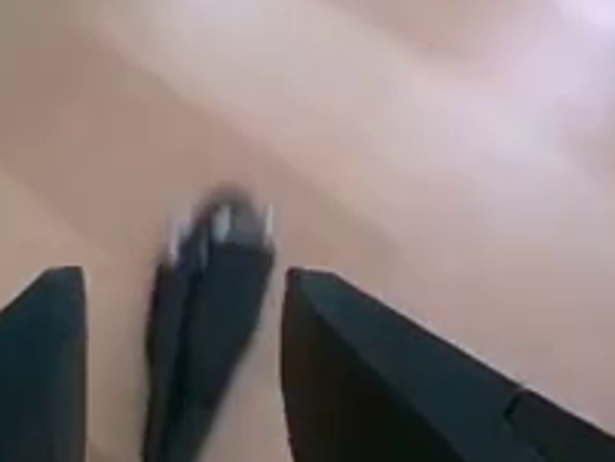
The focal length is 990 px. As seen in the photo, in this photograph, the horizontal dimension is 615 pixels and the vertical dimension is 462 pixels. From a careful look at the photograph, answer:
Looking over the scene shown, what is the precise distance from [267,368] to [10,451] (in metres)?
0.127

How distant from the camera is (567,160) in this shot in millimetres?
236

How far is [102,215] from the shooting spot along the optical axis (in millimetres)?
203

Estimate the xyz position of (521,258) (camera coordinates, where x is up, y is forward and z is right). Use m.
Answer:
(-0.005, 0.218, 0.042)

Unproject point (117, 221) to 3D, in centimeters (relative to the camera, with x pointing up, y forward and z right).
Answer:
(0.2, 20.3, -3.9)

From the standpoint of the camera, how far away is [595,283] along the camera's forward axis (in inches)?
8.61

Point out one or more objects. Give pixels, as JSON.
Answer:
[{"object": "black cable", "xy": [175, 432]}]

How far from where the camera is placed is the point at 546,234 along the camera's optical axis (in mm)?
223

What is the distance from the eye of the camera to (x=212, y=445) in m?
0.182

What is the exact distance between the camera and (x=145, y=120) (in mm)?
218

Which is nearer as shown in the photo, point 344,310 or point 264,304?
point 344,310

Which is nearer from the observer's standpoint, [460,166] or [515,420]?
[515,420]

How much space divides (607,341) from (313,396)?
0.429 ft

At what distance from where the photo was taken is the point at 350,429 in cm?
8.6

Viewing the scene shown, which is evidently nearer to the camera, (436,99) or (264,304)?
(264,304)

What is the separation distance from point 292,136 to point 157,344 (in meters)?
0.062

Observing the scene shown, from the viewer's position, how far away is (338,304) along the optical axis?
3.78 inches
